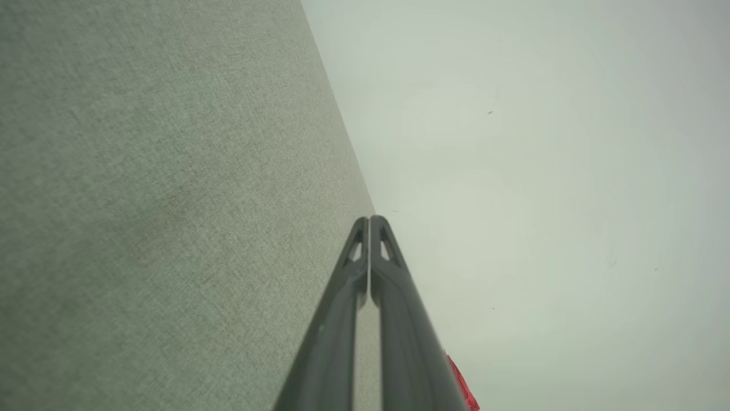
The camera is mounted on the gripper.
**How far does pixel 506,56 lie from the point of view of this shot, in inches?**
About 17.1 in.

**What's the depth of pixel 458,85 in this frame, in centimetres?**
Close to 45.6 cm.

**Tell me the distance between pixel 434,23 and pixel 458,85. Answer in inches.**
About 4.0 in.

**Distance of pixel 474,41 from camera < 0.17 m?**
no

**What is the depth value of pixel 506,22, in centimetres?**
Roughly 41.4 cm.

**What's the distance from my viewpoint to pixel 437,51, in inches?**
Somewhere near 17.4 in.

